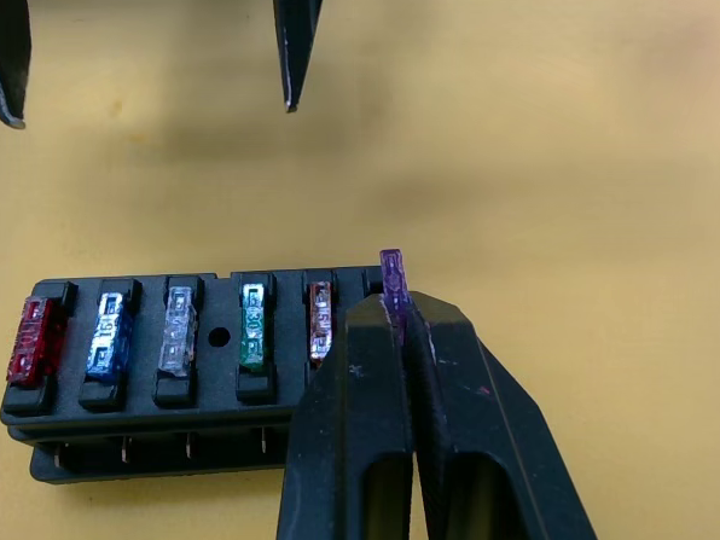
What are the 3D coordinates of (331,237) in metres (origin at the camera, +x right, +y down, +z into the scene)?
(-0.009, -0.011, 0.155)

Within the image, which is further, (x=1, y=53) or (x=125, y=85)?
(x=125, y=85)

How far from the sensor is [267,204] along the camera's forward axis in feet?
0.519

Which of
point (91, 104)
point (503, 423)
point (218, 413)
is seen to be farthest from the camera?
point (91, 104)

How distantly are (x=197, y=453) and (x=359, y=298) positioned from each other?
56 mm

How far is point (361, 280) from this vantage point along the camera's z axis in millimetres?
125

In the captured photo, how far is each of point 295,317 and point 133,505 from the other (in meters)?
0.062

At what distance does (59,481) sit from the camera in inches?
4.50

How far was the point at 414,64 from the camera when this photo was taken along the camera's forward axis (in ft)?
0.634

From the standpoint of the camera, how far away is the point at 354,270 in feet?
0.414

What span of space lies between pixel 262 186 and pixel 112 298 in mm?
65

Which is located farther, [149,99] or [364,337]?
[149,99]

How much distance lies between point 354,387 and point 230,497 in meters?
0.075

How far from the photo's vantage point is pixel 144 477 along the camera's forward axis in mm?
119

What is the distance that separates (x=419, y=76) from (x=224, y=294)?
12.5cm

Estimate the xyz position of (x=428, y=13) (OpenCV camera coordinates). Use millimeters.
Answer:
(31, -115, 209)

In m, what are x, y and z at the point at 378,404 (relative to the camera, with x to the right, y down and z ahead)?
(0.003, 0.018, 0.063)

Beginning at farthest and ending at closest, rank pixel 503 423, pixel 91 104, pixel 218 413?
1. pixel 91 104
2. pixel 218 413
3. pixel 503 423

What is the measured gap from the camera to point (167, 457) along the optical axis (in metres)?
0.117

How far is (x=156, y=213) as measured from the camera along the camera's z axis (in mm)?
154

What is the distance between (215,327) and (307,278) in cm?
2.6

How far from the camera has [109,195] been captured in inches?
6.13
